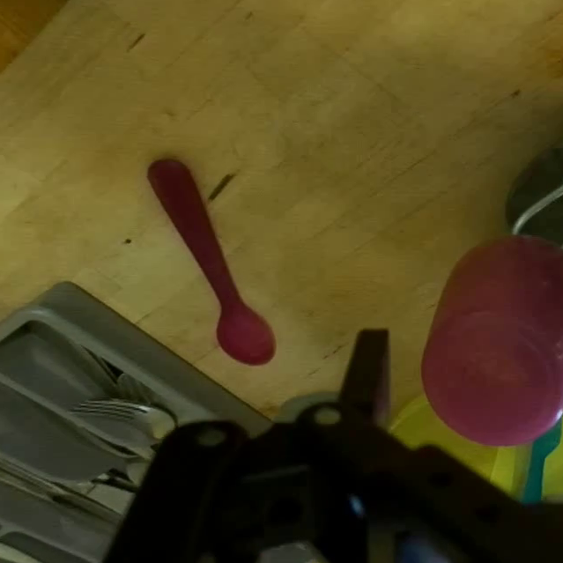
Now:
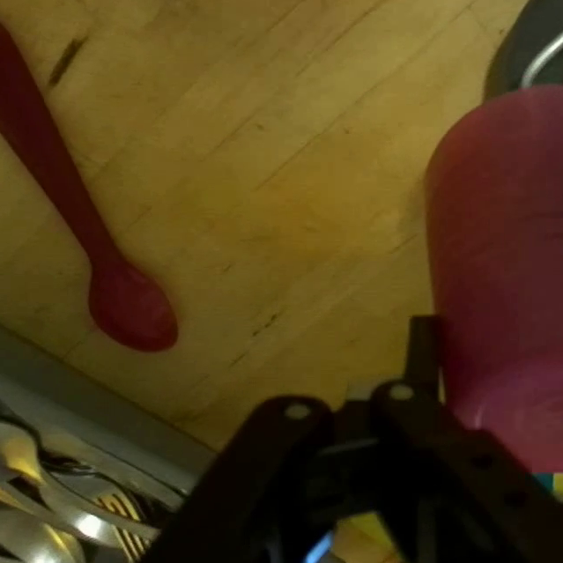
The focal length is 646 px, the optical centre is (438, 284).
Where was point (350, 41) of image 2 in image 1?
[406, 178]
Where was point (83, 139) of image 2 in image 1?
[225, 231]
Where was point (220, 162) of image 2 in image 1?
[313, 247]
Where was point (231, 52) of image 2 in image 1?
[327, 182]
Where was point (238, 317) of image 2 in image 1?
[314, 345]
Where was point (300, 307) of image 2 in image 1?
hidden
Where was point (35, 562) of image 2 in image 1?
hidden
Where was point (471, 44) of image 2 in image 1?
[491, 180]
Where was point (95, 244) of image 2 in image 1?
[225, 295]
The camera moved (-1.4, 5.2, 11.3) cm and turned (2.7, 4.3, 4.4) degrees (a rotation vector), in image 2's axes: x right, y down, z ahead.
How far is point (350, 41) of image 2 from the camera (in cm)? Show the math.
Same point in image 1: (406, 178)
Lens distortion: small
Corrected for the turn = (406, 178) rotated by (-2.7, -4.3, -4.4) degrees = (351, 213)
Parallax in y = 213 - 41 = 172 px
Pixels from centre = 213 - 284 = -71 px
Depth = (focal length * move down - pixels from centre * move ahead) / parallax = (646 * 5.2 - (-71) * 11.3) / 172 = (3359.2 - (-802.3)) / 172 = 4161.5 / 172 = 24.2 cm
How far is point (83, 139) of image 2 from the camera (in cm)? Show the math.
Same point in image 1: (225, 231)
Lens distortion: small
Corrected for the turn = (225, 231) rotated by (-2.7, -4.3, -4.4) degrees = (168, 279)
Parallax in y = 279 - 139 = 140 px
Pixels from centre = 279 - 284 = -5 px
Depth = (focal length * move down - pixels from centre * move ahead) / parallax = (646 * 5.2 - (-5) * 11.3) / 140 = (3359.2 - (-56.5)) / 140 = 3415.7 / 140 = 24.4 cm
